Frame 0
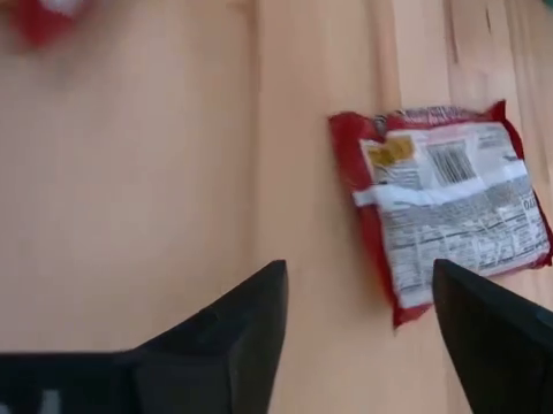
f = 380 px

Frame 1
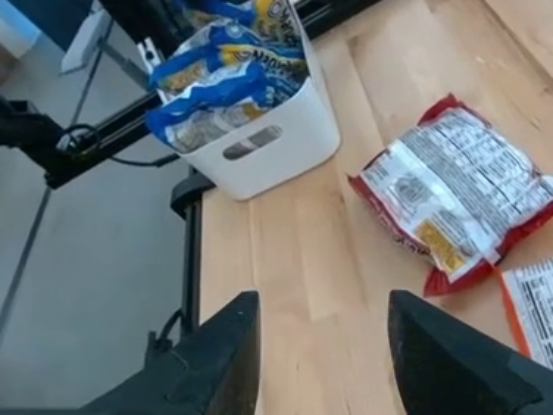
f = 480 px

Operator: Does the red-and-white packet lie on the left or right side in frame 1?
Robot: right
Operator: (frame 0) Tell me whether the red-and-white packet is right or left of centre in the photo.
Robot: right
